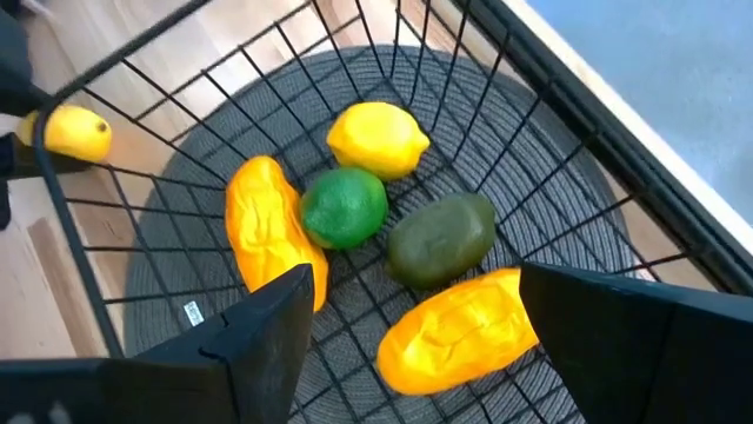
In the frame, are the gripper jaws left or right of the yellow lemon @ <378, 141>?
right

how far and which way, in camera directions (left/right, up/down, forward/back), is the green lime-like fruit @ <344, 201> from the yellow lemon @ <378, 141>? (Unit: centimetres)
left by 2.1cm, down by 3.9cm, back by 0.7cm

